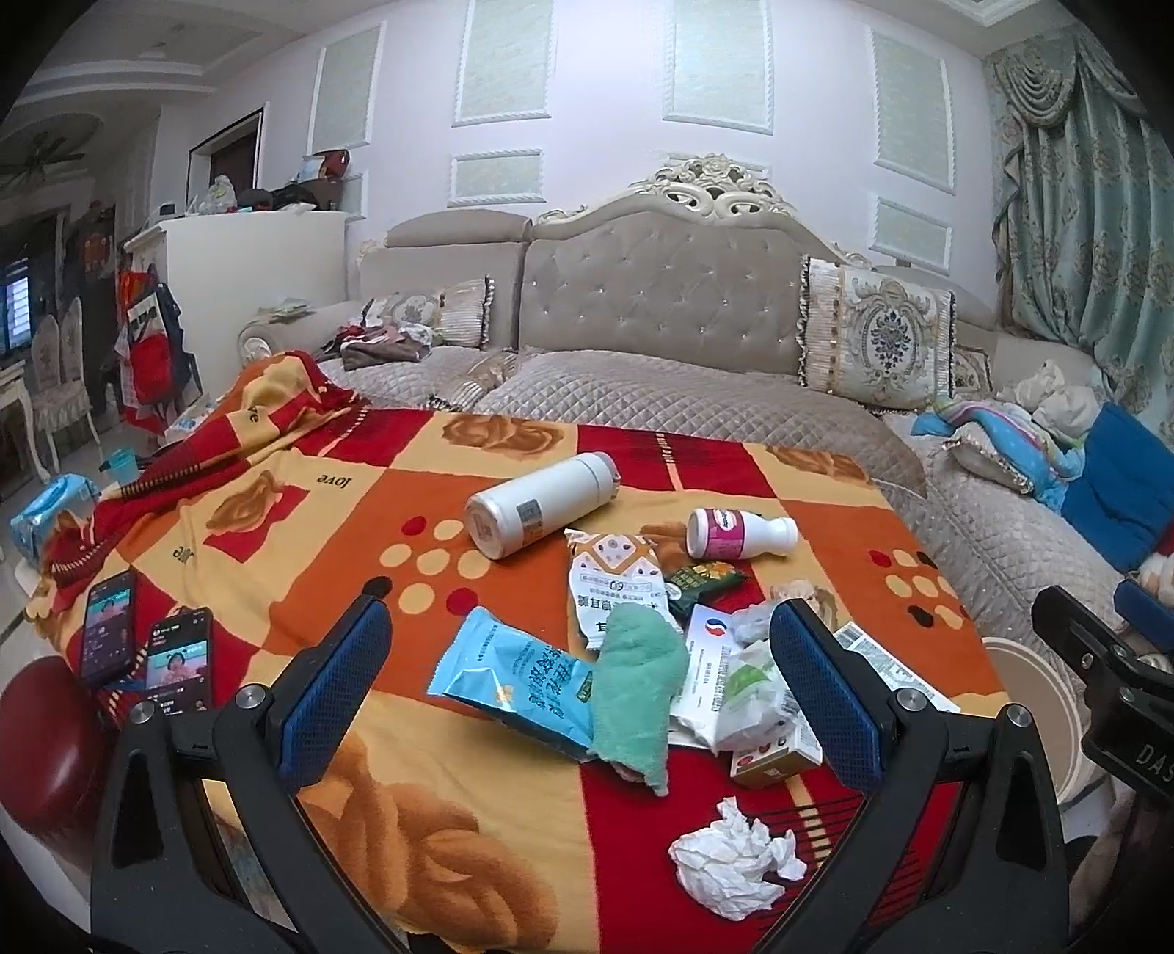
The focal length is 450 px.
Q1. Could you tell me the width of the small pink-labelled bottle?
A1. roughly 45mm

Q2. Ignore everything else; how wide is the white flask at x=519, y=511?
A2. roughly 60mm

